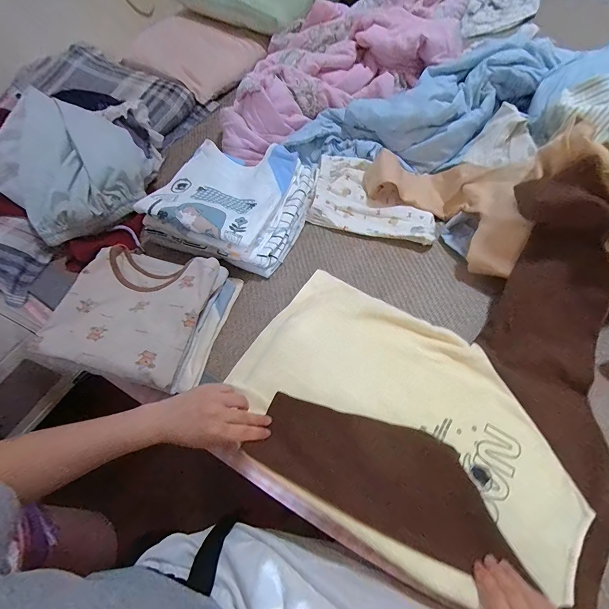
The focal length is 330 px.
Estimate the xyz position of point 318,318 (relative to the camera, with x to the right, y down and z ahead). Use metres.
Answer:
(0.023, 0.023, 0.529)

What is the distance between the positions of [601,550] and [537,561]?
2.61 inches

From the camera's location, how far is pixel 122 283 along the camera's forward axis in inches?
21.79

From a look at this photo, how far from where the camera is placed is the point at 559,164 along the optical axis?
0.448 m

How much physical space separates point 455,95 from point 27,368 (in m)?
1.104

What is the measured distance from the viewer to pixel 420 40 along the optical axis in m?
0.759

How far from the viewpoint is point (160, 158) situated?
34.73 inches

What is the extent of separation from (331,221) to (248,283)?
209 millimetres

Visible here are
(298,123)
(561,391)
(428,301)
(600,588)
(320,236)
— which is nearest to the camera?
(600,588)

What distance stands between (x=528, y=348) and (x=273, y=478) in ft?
1.274

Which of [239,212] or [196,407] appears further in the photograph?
[239,212]

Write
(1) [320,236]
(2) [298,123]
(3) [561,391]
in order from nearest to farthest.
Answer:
(3) [561,391] → (1) [320,236] → (2) [298,123]

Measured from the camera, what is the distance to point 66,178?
639mm

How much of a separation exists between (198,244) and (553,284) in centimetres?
56.1

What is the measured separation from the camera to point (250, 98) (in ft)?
2.363

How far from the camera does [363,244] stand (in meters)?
0.635

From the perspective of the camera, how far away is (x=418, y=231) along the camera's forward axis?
60.3 cm

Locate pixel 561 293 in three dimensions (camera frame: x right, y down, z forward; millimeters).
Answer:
(344, -14, 438)

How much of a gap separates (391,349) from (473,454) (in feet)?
0.557

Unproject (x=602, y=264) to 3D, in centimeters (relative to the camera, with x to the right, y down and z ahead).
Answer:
(37.6, -5.0, 41.3)

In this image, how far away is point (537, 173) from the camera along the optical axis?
0.477 metres

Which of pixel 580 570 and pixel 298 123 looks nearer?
pixel 580 570
